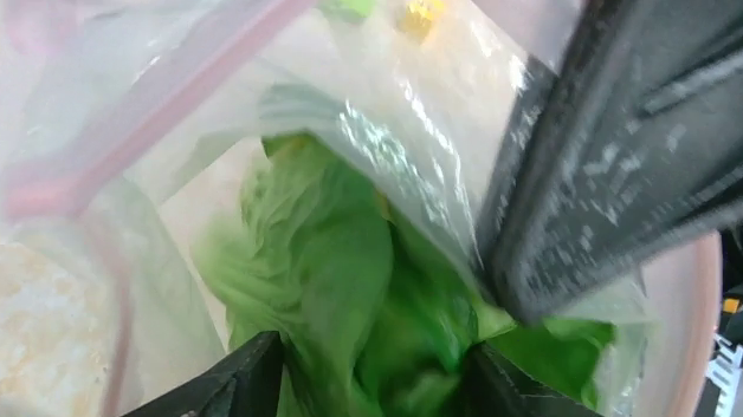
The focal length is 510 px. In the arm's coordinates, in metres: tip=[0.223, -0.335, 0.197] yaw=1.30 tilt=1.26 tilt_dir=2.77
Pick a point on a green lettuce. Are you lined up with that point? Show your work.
Green lettuce: pixel (354, 306)
Going straight down, the gripper lands at: (366, 348)
Offset right in the image ≈ -0.010 m
Offset up in the image ≈ 0.003 m
Image right, in the arm's axes = (cos(yaw), sin(yaw)) = (cos(1.30), sin(1.30)) = (0.267, 0.964)
Image up, in the arm's axes = (-sin(yaw), cos(yaw)) = (-0.964, 0.267)
Move = offset right × image right + offset up × image up = -0.010 × (0.267, 0.964) + 0.003 × (-0.964, 0.267) = (-0.006, -0.009) m
Target = tip + move = (0.223, -0.335) + (-0.006, -0.009) = (0.217, -0.344) m
Distance to move = √((-0.006)² + (-0.009)²) = 0.011 m
Lined up (within 0.02 m)? 0.011 < 0.02, so yes
